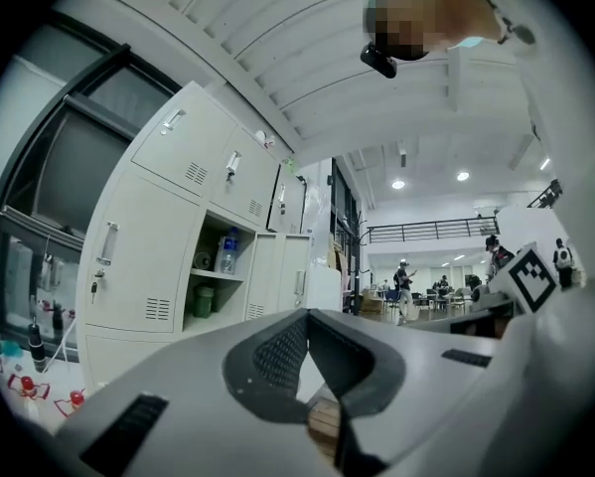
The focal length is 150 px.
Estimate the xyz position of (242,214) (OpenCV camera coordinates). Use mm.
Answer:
(-231, -102, 610)

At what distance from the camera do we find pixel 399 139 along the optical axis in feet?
3.803

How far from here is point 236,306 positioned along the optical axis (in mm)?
639

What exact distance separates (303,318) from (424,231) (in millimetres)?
6970

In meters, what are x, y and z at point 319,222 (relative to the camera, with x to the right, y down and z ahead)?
(0.176, -0.132, 1.193)

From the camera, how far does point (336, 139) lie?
148.4 cm

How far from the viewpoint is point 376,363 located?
4.5cm

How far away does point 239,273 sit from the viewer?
26.56 inches

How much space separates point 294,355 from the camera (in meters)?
0.084

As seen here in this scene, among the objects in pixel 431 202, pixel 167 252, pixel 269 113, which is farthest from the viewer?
pixel 431 202

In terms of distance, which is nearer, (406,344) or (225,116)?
(406,344)

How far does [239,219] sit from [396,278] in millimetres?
4399

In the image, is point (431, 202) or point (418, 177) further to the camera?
point (431, 202)

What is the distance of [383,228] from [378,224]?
0.887 feet

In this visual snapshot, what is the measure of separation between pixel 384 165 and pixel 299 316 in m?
5.815

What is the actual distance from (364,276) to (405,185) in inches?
152.69

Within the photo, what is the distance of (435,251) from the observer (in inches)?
171.58

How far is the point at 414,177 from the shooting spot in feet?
14.530

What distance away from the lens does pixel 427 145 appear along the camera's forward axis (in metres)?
3.105

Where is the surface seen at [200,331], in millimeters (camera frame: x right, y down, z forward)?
(-338, 322, 423)

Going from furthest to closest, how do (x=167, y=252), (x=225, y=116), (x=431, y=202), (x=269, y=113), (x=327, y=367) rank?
1. (x=431, y=202)
2. (x=269, y=113)
3. (x=225, y=116)
4. (x=167, y=252)
5. (x=327, y=367)

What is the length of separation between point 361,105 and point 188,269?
1984mm

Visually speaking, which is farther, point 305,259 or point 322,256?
point 322,256
